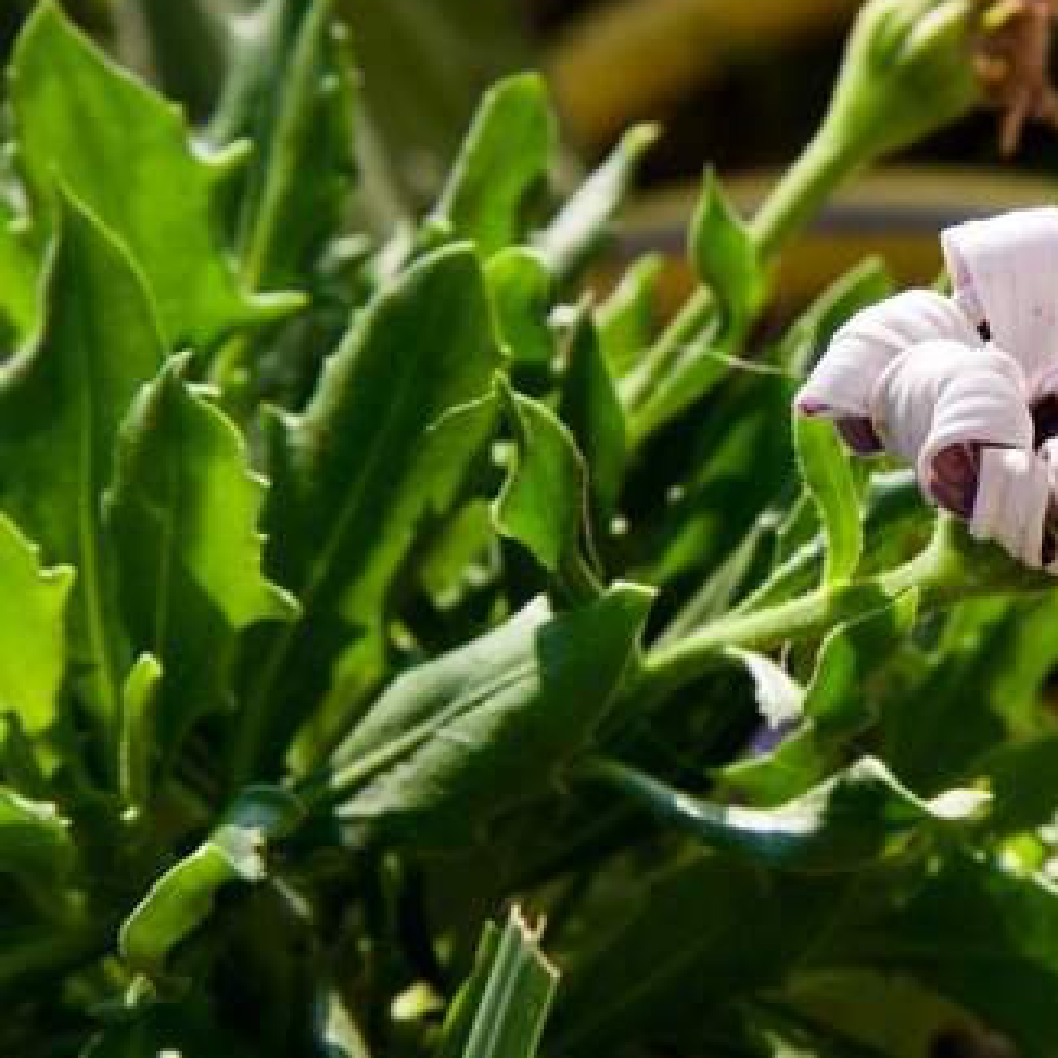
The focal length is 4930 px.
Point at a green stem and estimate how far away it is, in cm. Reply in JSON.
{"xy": [851, 138], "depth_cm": 41.7}
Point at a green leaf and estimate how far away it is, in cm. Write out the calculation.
Position in the image: (369, 483)
Endpoints: (252, 769), (467, 249)
Span in the image = √((467 - 252)² + (769 - 249)²) = 563 px
Actual span ≈ 4.6 cm
Depth = focal length · actual span / span in the image = 4930 · 4.6 / 563 = 40.3 cm
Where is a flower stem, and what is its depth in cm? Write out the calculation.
Position in the image: (844, 603)
Endpoints: (639, 672), (1049, 574)
Span in the image = √((1049 - 639)² + (672 - 574)²) = 422 px
Actual span ≈ 3.1 cm
Depth = focal length · actual span / span in the image = 4930 · 3.1 / 422 = 36.2 cm
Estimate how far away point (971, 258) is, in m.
0.347
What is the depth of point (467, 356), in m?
0.393
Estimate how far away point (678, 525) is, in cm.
41.4
